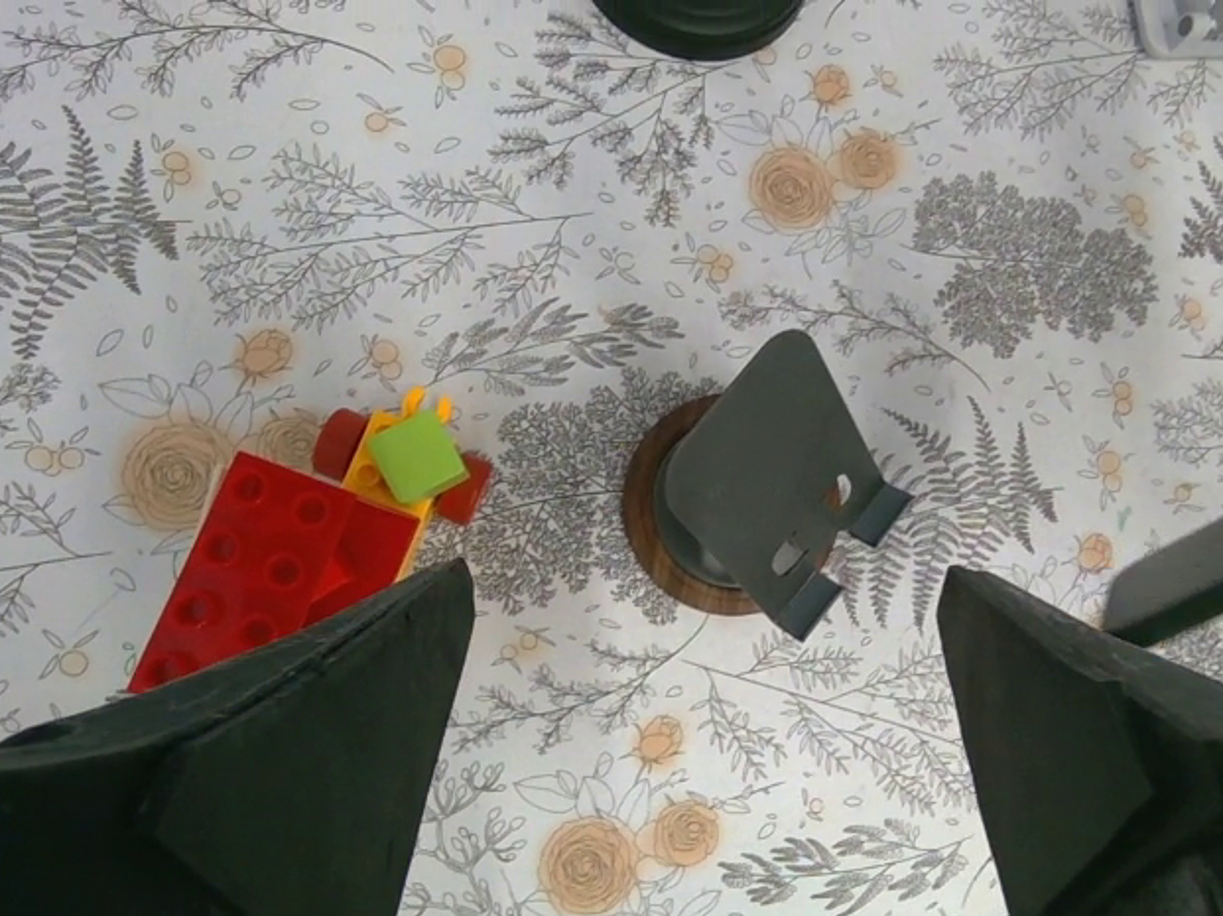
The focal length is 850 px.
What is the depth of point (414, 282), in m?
0.347
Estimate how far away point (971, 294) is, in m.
0.398
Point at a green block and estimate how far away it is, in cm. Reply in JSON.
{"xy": [412, 448], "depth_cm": 28.5}
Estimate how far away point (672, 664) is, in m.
0.353
